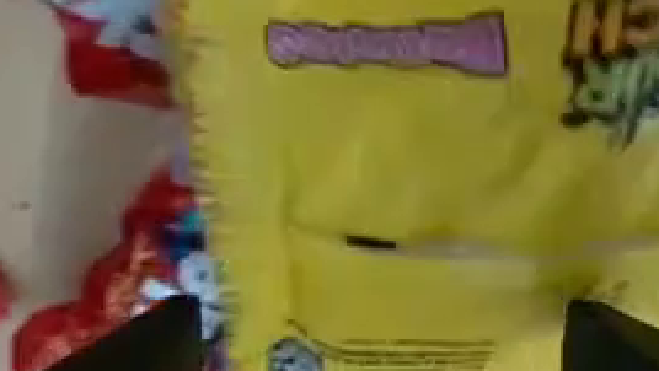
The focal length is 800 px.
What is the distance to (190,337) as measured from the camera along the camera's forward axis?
89mm

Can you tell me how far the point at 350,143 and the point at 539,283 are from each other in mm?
31

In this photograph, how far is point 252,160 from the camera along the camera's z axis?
0.310 ft

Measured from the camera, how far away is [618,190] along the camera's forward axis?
0.308ft

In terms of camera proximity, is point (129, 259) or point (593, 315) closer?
point (593, 315)

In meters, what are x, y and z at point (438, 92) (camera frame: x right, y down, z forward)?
(0.012, -0.010, 0.089)

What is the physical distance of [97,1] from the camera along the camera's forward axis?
10.5 centimetres

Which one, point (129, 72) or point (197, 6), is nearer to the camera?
point (197, 6)

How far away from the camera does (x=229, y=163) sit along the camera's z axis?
0.095 metres

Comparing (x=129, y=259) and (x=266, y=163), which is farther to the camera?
(x=129, y=259)

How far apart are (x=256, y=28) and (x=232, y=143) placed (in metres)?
0.015

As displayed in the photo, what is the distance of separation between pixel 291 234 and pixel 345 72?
2.3 centimetres

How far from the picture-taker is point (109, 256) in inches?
5.43

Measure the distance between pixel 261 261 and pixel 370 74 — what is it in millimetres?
29

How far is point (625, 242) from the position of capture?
98 mm

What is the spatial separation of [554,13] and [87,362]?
61 mm

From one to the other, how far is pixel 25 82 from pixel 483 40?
7.9cm

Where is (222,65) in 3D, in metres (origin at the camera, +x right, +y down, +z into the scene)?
(-0.012, -0.013, 0.088)

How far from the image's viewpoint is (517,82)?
0.087 meters

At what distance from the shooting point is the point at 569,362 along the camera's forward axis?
0.341ft

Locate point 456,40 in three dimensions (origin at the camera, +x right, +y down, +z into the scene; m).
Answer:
(0.013, -0.015, 0.086)
